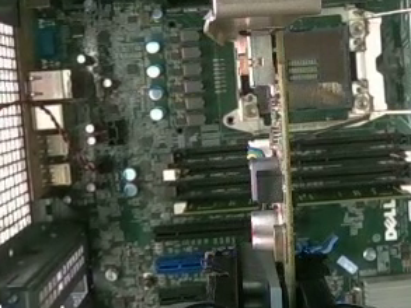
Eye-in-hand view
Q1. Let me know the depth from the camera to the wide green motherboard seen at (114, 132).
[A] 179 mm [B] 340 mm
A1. [B] 340 mm

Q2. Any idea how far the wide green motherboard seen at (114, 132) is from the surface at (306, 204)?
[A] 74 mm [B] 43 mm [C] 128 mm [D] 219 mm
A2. [C] 128 mm

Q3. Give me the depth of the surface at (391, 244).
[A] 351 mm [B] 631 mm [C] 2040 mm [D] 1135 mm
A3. [A] 351 mm

